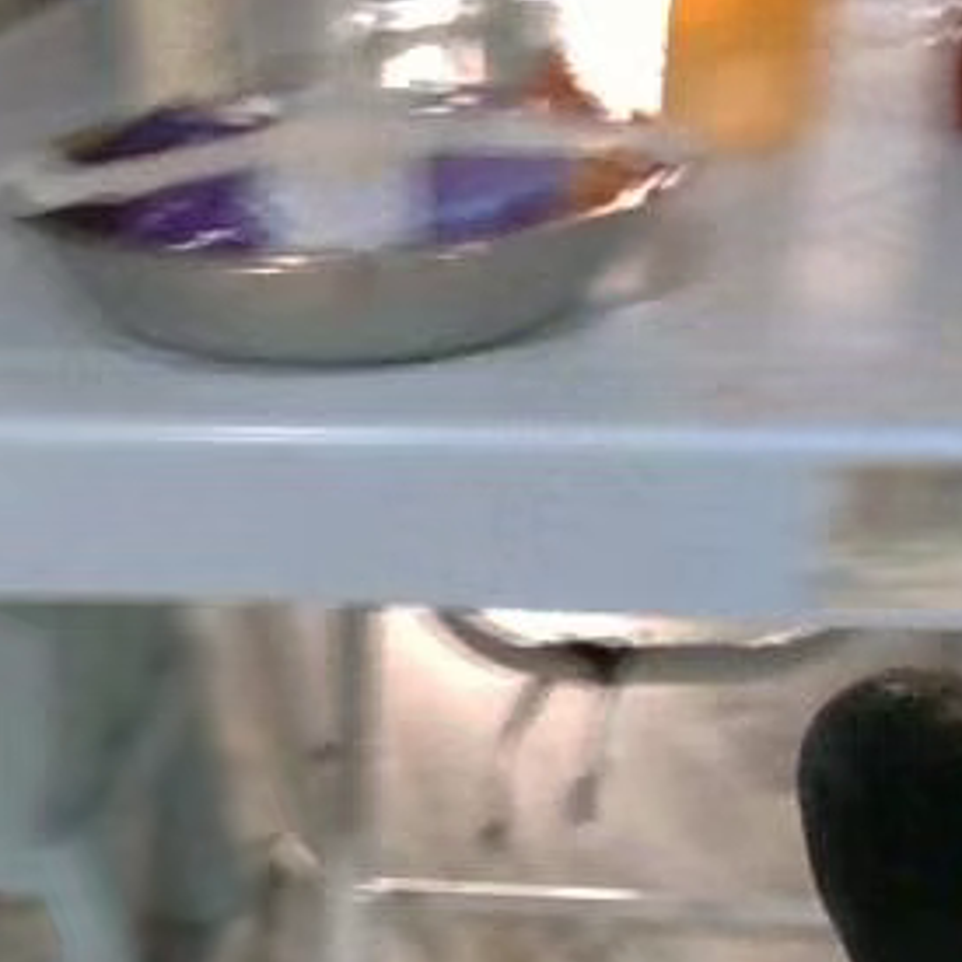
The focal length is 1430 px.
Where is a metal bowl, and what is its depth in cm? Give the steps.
Pixel: (421, 299)
Edge pixels: (92, 298), (618, 256)
Apparent size = √((618 - 92)² + (298 - 256)²) = 528 px
Physical size ≈ 11.4 cm
Depth = focal length × physical size / apparent size = 1430 × 11.4 / 528 = 30.9 cm
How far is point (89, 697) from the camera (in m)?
0.912
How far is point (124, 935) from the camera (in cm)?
93.4
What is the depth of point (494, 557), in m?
0.283
